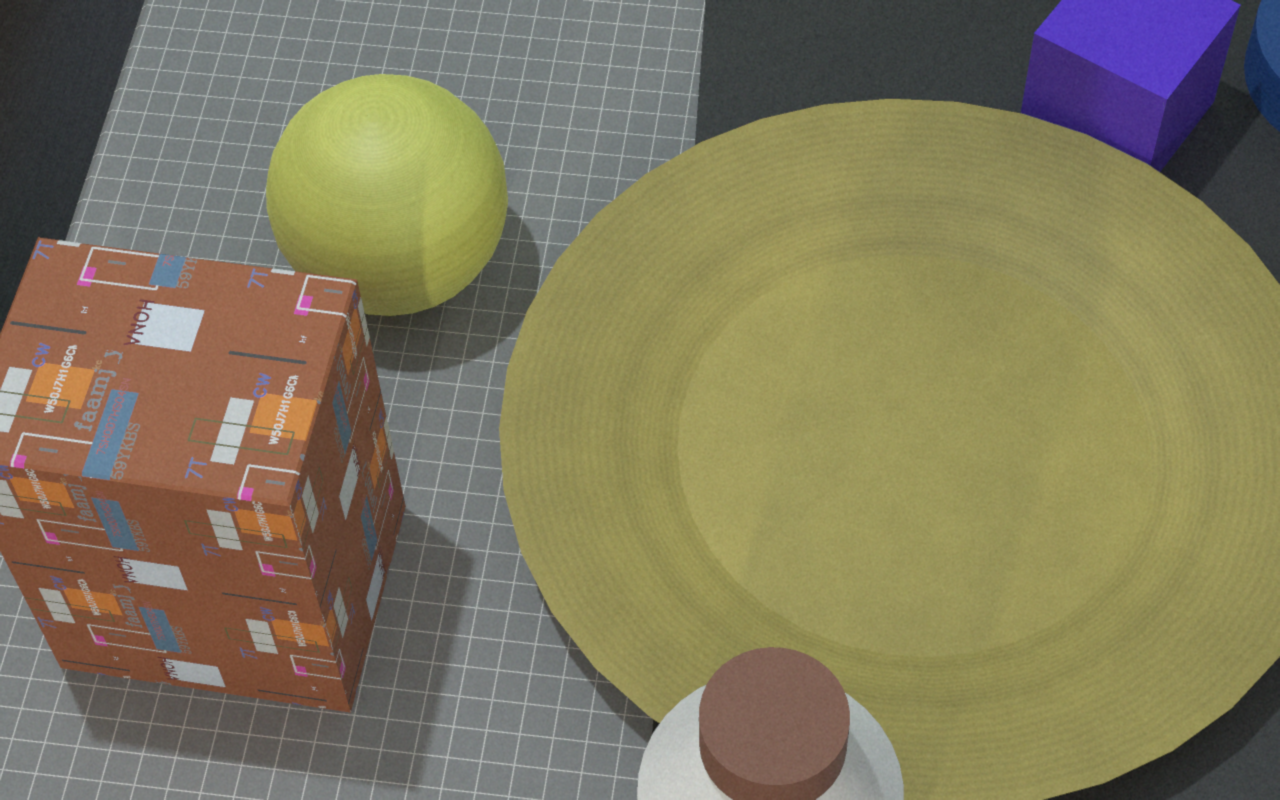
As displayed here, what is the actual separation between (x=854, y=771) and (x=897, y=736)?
4.06 inches

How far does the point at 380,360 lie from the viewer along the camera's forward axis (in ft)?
2.180

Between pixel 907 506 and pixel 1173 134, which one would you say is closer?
pixel 907 506

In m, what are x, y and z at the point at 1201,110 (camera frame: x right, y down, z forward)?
(0.166, -0.086, 0.696)

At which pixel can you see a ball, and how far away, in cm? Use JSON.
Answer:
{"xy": [388, 191], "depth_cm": 62.1}

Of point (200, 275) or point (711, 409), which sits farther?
point (711, 409)

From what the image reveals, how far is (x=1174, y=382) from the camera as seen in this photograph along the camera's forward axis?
64.2 centimetres

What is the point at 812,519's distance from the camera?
62.6cm

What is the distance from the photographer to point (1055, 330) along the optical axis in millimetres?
657

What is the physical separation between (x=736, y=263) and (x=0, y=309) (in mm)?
853

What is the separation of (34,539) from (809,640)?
0.640 ft

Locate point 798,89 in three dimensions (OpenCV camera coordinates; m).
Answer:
(0.048, -0.094, 0.712)

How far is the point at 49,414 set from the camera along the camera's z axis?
530 mm

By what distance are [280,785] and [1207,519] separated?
249 mm

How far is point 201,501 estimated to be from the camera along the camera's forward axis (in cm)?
52.2

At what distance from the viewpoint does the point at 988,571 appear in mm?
616

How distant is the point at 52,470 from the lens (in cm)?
52.3

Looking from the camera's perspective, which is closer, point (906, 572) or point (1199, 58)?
point (906, 572)

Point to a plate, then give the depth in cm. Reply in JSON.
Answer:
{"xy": [913, 438], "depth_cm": 63.9}
